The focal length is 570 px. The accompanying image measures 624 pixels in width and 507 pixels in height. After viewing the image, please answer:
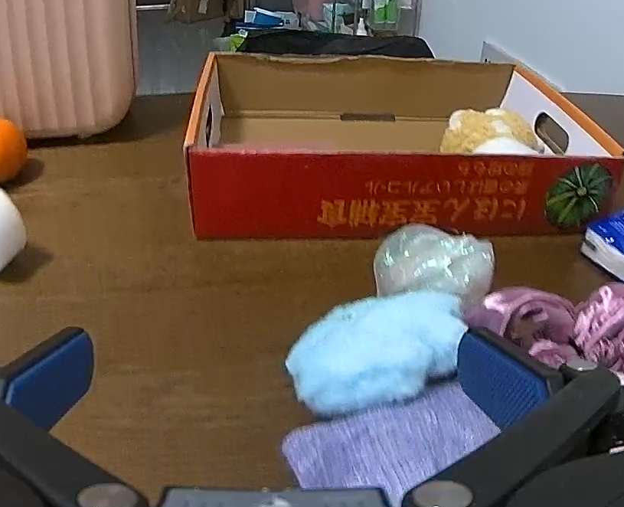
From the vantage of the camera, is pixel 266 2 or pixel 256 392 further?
pixel 266 2

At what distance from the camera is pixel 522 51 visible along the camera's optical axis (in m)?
1.376

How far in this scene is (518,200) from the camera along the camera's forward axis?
0.397 metres

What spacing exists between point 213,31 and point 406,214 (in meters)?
3.711

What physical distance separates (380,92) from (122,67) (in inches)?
10.25

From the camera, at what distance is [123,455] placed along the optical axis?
24.9 cm

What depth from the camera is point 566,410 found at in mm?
84

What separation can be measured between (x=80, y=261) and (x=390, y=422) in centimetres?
24.5

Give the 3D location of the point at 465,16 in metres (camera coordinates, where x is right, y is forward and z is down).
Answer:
(0.497, 1.657, -0.736)

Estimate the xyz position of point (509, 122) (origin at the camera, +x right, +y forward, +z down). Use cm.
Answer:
(17.2, 46.5, -10.9)

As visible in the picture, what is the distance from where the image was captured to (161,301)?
342mm

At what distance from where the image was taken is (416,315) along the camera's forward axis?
0.261m

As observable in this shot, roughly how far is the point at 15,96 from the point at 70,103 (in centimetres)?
5.4

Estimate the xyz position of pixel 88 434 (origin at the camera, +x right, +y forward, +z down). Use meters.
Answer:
(-0.107, 0.255, 0.091)

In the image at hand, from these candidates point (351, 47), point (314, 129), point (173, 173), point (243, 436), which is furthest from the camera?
point (351, 47)

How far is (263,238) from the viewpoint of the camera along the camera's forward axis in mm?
398

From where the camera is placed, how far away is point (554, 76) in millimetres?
1253

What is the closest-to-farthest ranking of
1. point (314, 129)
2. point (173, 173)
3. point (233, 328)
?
point (233, 328)
point (173, 173)
point (314, 129)

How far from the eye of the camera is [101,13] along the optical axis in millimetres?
440

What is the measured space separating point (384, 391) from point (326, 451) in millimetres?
35

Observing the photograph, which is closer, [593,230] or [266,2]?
[593,230]

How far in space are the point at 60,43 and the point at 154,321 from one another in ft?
0.927

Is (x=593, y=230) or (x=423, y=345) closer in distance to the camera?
(x=423, y=345)
